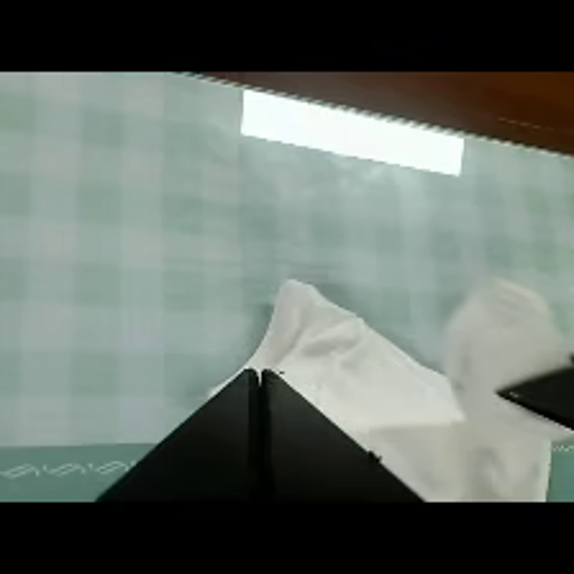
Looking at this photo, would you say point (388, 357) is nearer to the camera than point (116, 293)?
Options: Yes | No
No
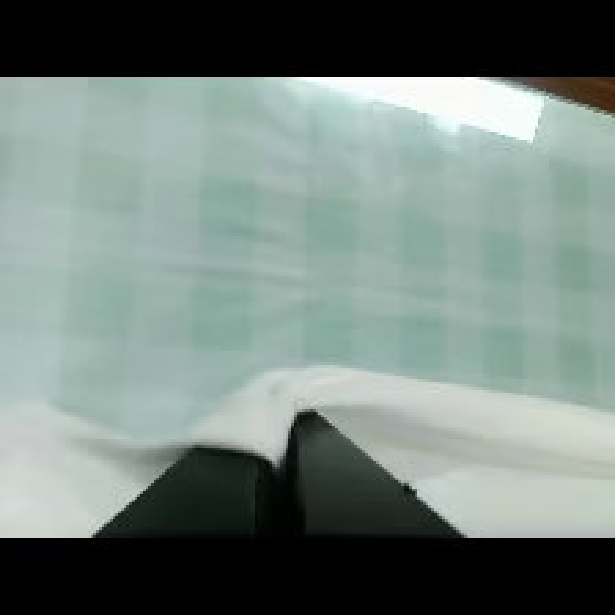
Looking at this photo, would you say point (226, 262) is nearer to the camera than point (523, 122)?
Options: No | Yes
Yes
